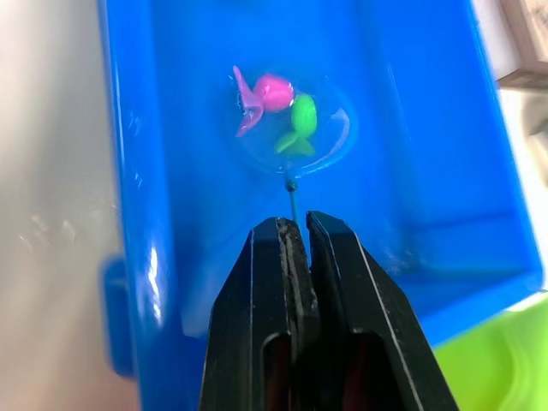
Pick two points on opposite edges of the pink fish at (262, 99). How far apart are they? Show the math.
True span: about 2.7 cm
Opposite edges: (241, 101), (293, 98)
Span in pixels = sqrt((293 - 241)^2 + (101 - 98)^2) = 52 px
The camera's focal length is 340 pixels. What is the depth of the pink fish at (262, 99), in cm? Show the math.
Depth = focal length * true span / span in pixels = 340 * 2.7 / 52 = 17.7 cm
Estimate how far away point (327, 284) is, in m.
0.066
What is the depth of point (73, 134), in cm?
14.5
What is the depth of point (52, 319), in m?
0.128
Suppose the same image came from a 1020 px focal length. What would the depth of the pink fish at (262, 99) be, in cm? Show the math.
Depth = focal length * true span / span in pixels = 1020 * 2.7 / 52 = 53.0 cm
